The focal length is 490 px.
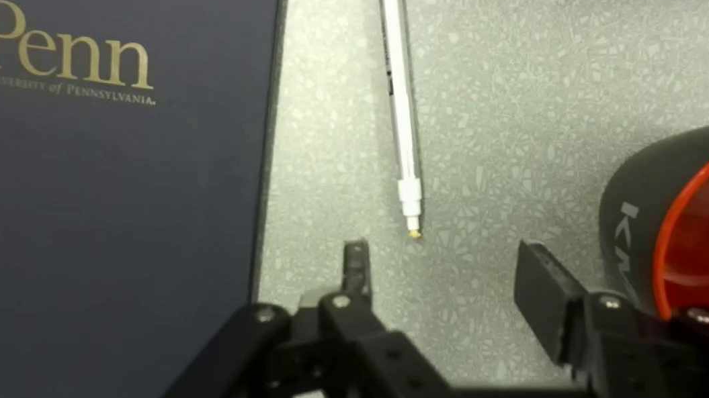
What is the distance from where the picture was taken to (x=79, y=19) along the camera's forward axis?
0.246 metres

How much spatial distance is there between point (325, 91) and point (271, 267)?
0.097 m

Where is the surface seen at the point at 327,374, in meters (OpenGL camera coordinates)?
(-0.006, -0.042, -0.118)

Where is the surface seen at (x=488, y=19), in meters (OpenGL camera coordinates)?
(0.061, 0.081, -0.226)

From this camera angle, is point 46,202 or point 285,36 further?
point 46,202

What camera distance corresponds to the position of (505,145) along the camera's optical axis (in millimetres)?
234

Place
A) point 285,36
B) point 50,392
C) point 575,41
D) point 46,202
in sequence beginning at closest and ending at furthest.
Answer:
point 575,41 → point 285,36 → point 46,202 → point 50,392

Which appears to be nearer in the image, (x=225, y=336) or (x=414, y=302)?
(x=225, y=336)

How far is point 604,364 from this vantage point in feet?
0.301

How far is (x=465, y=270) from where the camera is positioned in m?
0.247

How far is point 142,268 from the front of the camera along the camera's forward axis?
0.268 metres

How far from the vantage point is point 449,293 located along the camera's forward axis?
9.85 inches

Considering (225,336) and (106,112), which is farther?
(106,112)

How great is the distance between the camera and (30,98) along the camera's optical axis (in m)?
0.255

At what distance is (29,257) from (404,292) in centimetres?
20.8

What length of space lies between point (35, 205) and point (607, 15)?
29.9 centimetres

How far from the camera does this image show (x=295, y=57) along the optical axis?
24.3cm

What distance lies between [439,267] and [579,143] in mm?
88

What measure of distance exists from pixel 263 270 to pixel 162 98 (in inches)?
4.04

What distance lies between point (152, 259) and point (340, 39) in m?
0.153

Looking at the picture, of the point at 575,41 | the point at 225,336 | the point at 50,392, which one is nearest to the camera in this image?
the point at 225,336

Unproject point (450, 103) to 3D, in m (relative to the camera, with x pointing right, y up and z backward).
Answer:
(0.045, 0.045, -0.235)

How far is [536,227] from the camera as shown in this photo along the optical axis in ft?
0.779
